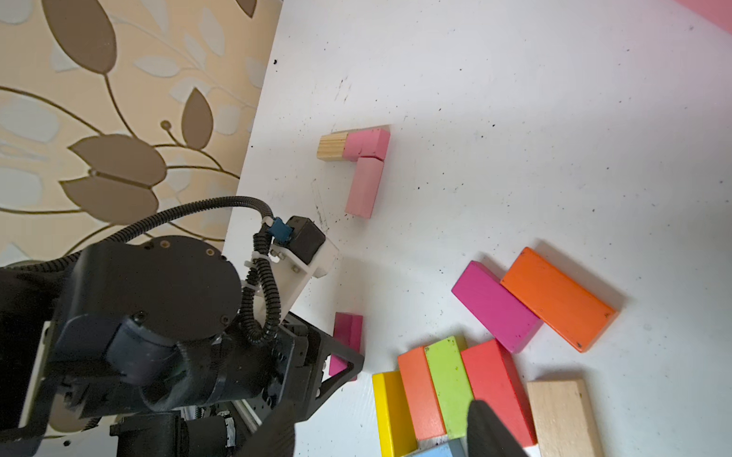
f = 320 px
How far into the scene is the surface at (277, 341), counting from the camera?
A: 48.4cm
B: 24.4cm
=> B
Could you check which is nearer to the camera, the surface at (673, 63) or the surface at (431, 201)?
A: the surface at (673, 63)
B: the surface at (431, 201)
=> A
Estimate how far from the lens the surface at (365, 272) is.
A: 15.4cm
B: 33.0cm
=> B
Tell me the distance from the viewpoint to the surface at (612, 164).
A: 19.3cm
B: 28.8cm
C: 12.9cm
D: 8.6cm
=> A
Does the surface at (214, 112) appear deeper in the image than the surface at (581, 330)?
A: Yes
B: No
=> A
